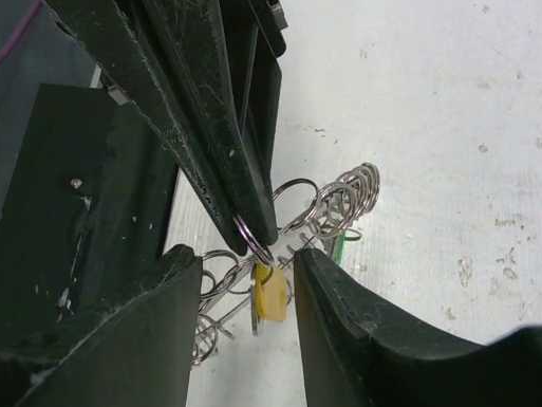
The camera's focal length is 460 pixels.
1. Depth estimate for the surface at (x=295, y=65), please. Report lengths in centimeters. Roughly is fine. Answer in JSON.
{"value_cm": 40}
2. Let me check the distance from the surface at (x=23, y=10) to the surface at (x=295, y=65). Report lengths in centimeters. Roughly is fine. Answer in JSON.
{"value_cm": 26}
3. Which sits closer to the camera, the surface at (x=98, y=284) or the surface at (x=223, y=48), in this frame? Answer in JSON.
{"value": "surface at (x=223, y=48)"}
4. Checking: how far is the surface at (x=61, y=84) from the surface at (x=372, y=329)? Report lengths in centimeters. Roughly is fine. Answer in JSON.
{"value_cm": 39}
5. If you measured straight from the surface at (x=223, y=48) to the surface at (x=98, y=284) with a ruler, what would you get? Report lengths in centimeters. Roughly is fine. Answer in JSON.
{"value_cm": 26}
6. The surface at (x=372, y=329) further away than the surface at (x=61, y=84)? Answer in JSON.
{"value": false}
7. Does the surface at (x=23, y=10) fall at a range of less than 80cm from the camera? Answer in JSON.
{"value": true}
